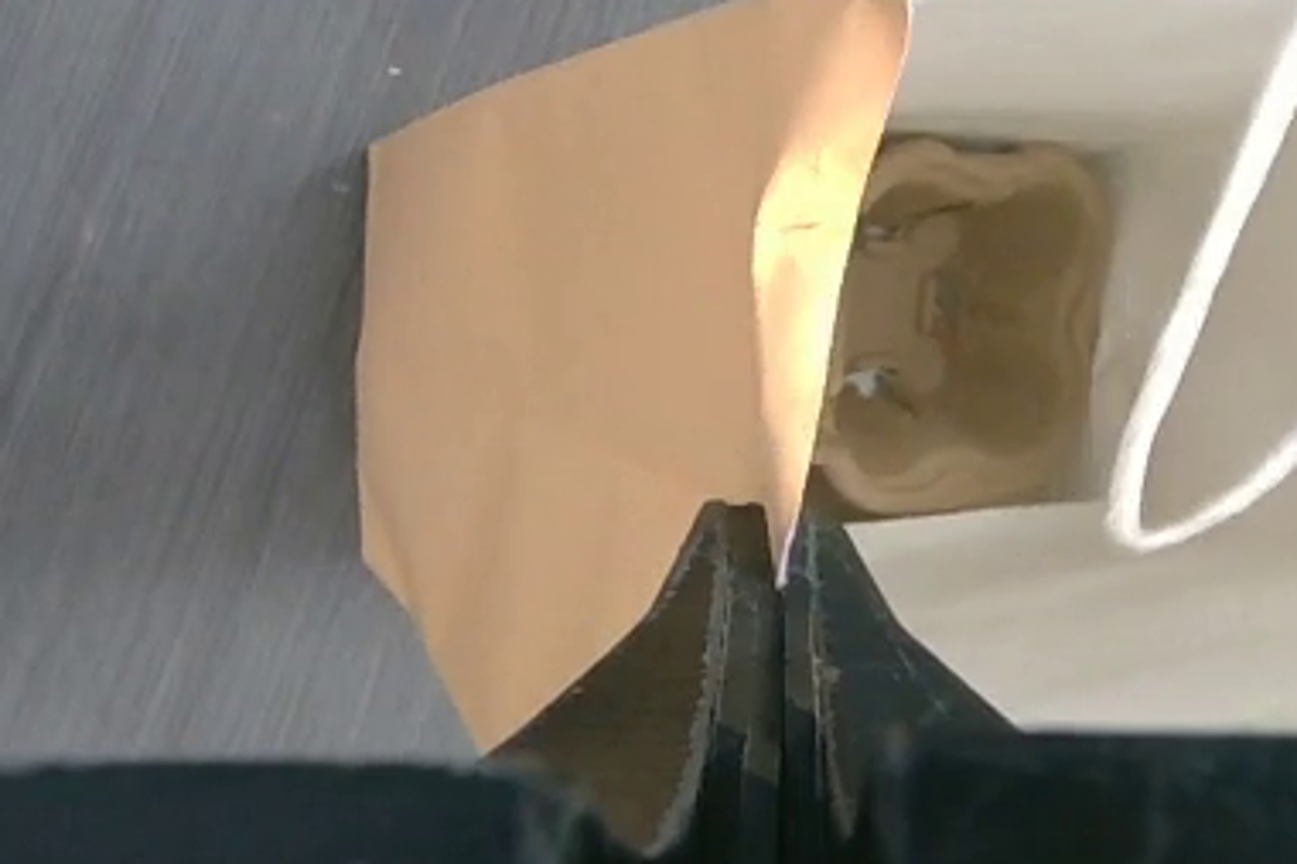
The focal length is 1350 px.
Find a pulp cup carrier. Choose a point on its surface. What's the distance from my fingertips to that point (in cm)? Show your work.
Where the fingertips would meet: pixel (775, 537), depth ≈ 14.9 cm
Pulp cup carrier: pixel (957, 315), depth ≈ 38.2 cm
Ahead = object depth − fingertip depth = 38.2 − 14.9 = 23.3 cm
Right of the fingertips ≈ 4.6 cm
Down from the fingertips ≈ -3.4 cm
Total distance = √(ahead² + right² + down²) = √(23.3² + 4.6² + (-3.4)²) = 24.0 cm
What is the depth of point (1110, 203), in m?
0.361
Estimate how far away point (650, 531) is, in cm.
16.7
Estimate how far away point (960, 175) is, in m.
0.358
